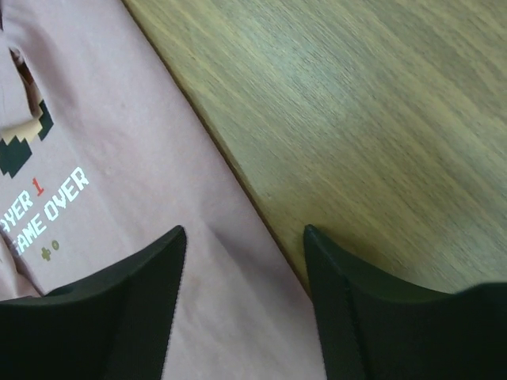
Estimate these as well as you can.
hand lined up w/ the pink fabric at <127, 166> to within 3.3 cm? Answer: no
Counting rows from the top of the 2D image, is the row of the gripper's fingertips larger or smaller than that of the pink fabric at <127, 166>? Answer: larger
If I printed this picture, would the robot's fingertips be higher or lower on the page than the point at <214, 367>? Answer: higher
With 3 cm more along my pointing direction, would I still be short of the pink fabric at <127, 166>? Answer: yes
